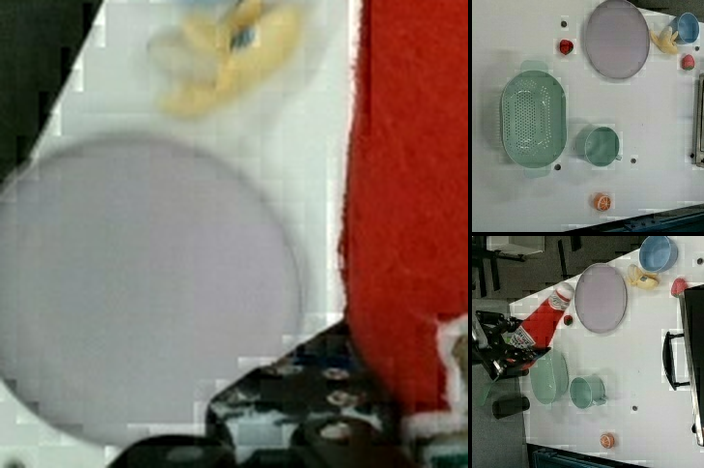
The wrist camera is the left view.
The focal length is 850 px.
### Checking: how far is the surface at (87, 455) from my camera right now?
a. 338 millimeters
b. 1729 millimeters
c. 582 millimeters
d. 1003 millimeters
c.

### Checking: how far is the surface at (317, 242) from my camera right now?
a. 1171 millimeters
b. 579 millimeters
b.

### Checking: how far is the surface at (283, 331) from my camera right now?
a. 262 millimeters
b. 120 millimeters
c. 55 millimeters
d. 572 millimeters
d.

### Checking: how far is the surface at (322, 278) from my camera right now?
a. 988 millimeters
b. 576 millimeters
b.

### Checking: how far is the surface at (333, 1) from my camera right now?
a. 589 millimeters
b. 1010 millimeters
a.

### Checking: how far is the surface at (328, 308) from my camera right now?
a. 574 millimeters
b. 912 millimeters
a.

